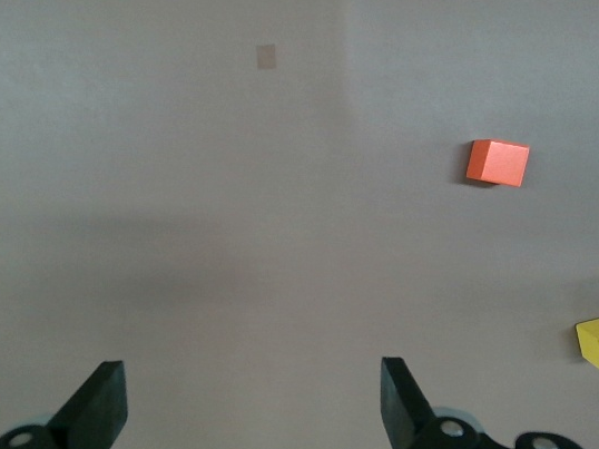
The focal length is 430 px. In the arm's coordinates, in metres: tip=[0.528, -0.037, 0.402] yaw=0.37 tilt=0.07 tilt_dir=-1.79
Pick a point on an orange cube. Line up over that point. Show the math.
Orange cube: at (498, 162)
Spot straight below the gripper: (287, 205)
Error right in the image: about 0.250 m
Error up in the image: about 0.054 m
Image right, in the arm's axes = (cos(yaw), sin(yaw)) = (cos(0.37), sin(0.37)) = (0.932, 0.362)
Image up, in the arm's axes = (-sin(yaw), cos(yaw)) = (-0.362, 0.932)
Move = error right * image right + error up * image up = 0.250 * (0.932, 0.362) + 0.054 * (-0.362, 0.932) = (0.213, 0.141) m
Target = tip + move = (0.528, -0.037) + (0.213, 0.141) = (0.741, 0.104) m
Length of the move = sqrt(0.213^2 + 0.141^2) = 0.255 m
Lined up before the move (within 0.02 m)? 0.255 >= 0.02, so no
